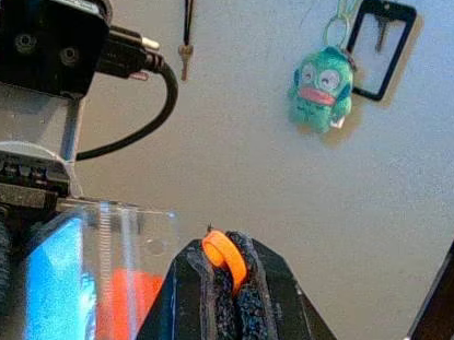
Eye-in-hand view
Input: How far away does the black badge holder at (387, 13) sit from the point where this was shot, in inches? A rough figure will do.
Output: It's about 19 inches away.
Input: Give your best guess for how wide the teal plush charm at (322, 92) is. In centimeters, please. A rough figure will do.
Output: About 7 centimeters across.
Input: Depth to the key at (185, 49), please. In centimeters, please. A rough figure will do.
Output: Somewhere near 62 centimeters.
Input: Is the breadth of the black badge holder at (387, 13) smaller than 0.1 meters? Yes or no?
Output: yes
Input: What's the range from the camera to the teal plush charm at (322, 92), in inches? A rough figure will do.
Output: Close to 21 inches.
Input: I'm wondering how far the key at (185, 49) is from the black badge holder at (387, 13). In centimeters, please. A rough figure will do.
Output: Roughly 26 centimeters in a straight line.
